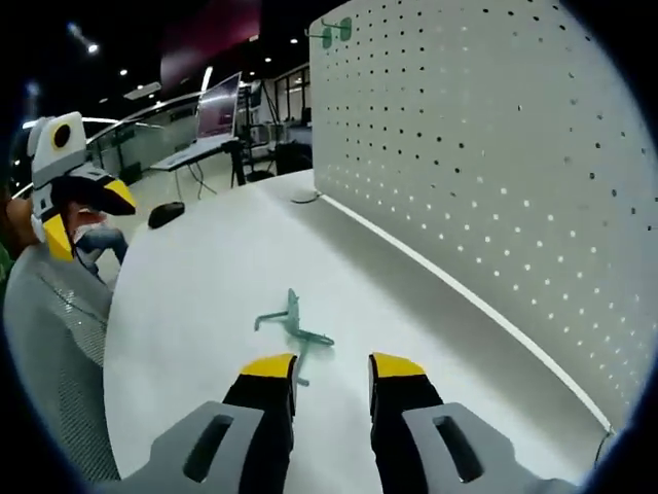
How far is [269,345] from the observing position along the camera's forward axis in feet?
0.572

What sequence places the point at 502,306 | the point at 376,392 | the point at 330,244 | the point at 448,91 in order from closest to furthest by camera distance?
the point at 376,392, the point at 448,91, the point at 502,306, the point at 330,244

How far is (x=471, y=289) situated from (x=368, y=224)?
0.184m

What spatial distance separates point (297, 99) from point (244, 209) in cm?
560.5

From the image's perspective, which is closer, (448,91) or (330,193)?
(448,91)

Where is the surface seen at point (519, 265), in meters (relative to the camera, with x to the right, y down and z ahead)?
(0.172, 0.010, 0.145)

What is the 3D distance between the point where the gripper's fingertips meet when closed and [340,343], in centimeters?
5.4

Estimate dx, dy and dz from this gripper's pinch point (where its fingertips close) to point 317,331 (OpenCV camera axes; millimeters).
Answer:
(-25, 14, 59)

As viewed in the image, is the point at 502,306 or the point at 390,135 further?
the point at 390,135

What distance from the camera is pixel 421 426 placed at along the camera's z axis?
0.157ft

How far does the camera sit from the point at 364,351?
0.170 metres

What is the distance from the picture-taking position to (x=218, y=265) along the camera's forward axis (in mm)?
262

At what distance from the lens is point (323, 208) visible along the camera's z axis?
385 mm

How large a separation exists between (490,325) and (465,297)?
4.6 cm

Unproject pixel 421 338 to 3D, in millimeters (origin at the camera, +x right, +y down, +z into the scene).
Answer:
(80, 76, 176)

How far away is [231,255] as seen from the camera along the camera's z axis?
278 millimetres

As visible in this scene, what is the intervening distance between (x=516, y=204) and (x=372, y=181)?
0.631ft

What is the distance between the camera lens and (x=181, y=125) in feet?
12.476

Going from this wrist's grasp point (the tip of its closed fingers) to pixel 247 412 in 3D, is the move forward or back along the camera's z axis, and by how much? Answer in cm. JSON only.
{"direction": "back", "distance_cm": 7.3}

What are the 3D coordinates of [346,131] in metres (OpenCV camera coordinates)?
(0.021, -0.184, 0.286)

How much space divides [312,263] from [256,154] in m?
4.663

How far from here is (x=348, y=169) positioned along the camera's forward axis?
0.321 metres

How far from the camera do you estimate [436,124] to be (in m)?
0.169

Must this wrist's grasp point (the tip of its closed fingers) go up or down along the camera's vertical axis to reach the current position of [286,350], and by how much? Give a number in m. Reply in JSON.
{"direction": "down", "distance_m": 0.027}

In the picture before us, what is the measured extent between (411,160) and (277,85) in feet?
21.285

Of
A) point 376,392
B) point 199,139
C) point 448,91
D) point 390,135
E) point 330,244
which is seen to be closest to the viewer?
point 376,392

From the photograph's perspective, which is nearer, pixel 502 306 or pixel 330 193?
pixel 502 306
